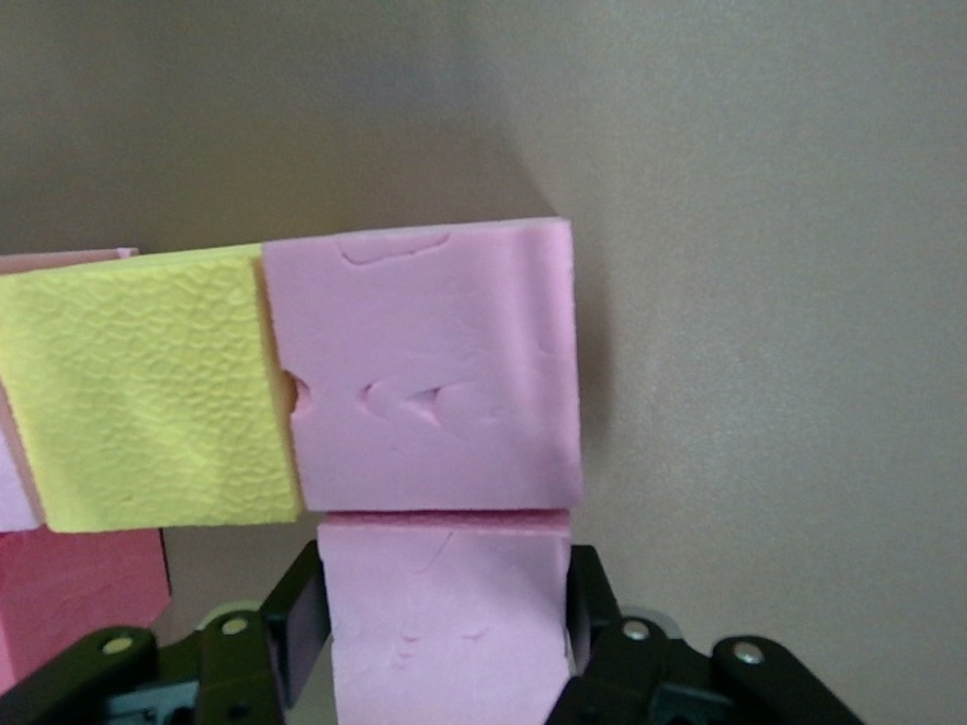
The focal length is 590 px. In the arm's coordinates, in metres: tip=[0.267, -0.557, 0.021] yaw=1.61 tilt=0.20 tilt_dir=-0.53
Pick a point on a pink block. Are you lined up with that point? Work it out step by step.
Pink block: pixel (440, 632)
Spot straight below the gripper: (451, 590)
Error right in the image ≈ 0.002 m
Error up in the image ≈ 0.008 m (as if seen from straight overhead; perspective puts the point's pixel below the landing spot)
Image right, in the arm's axes = (cos(yaw), sin(yaw)) = (cos(1.61), sin(1.61)) = (-0.039, 0.999)
Image up, in the arm's axes = (-sin(yaw), cos(yaw)) = (-0.999, -0.039)
Move = error right × image right + error up × image up = 0.002 × (-0.039, 0.999) + 0.008 × (-0.999, -0.039) = (-0.008, 0.002) m
Goal = tip + move = (0.267, -0.557) + (-0.008, 0.002) = (0.259, -0.555) m
Distance to move = √((-0.008)² + 0.002²) = 0.008 m
Lined up (within 0.02 m)? 0.008 < 0.02, so yes
